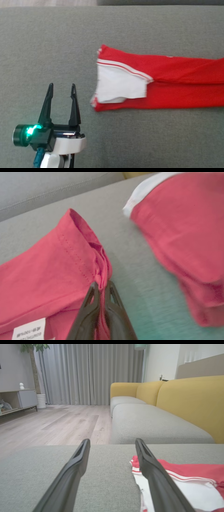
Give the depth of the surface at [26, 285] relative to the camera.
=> 13.5 centimeters
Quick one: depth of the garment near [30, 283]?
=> 13.5 centimeters
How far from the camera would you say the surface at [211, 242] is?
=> 11.5 centimeters
